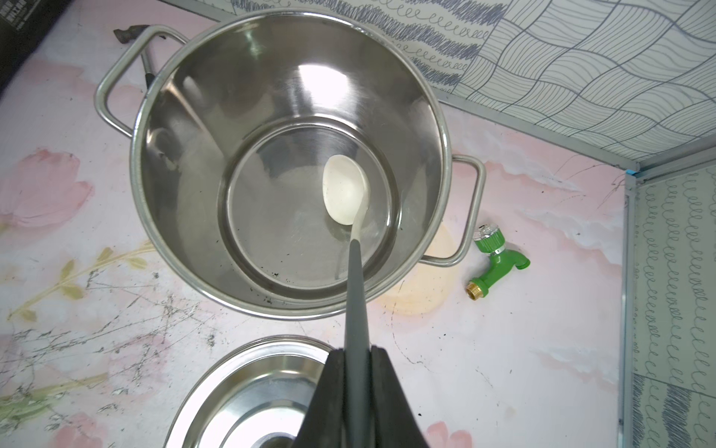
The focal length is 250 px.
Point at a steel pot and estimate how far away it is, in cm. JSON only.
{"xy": [289, 87], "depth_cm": 32.2}
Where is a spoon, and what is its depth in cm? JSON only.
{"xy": [346, 187], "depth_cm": 29.2}
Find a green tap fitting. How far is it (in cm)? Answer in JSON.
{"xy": [505, 258], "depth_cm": 36.4}
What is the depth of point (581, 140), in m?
0.47
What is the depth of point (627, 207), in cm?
44.1
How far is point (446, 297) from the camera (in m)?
0.37
